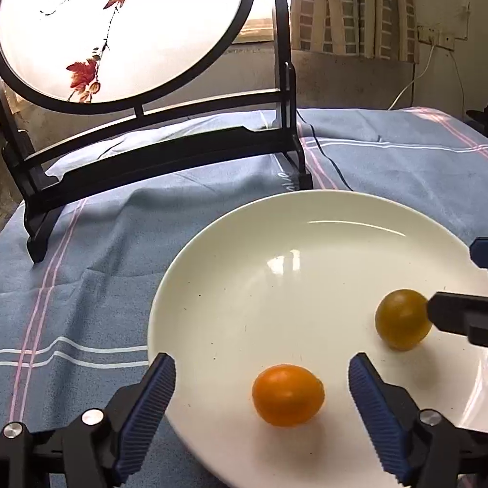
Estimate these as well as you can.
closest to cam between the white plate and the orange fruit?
The orange fruit
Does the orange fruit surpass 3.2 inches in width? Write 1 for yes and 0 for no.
0
